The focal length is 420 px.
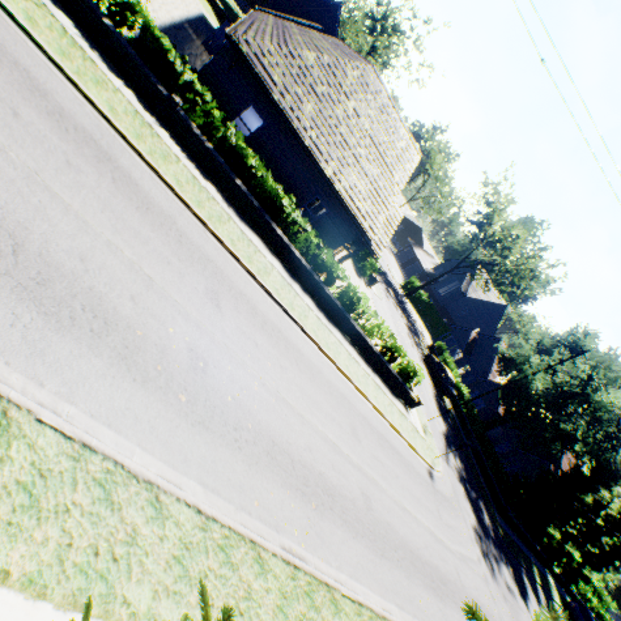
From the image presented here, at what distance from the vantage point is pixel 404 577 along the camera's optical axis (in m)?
13.5

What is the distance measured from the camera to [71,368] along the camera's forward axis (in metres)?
6.54

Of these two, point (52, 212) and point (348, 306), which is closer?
point (52, 212)

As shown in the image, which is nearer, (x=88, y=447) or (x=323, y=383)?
(x=88, y=447)

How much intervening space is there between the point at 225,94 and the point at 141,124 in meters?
5.41

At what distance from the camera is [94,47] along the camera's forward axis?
507 inches

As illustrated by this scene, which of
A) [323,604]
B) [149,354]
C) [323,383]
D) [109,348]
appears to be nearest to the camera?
[109,348]

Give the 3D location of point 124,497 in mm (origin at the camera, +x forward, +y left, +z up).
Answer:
(6133, 2797, -2805)

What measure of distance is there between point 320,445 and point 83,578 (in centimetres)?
852

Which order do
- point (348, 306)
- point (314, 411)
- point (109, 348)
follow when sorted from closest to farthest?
point (109, 348), point (314, 411), point (348, 306)

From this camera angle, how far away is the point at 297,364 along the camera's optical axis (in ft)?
47.6

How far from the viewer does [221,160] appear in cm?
1583

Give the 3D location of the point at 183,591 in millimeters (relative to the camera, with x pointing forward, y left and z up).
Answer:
(6232, 1928, -4244)

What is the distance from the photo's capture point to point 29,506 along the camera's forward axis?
494 cm

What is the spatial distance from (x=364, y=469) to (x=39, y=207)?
12654mm

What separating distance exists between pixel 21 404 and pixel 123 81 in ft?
39.9

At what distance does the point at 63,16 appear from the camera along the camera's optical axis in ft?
39.7

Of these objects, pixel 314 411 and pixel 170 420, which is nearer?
pixel 170 420

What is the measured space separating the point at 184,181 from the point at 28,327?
8.82m

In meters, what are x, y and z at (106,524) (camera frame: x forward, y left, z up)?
(5.68, 2.85, -2.99)

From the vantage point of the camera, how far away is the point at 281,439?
11091mm

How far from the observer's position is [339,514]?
465 inches

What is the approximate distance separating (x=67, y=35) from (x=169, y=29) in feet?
41.7
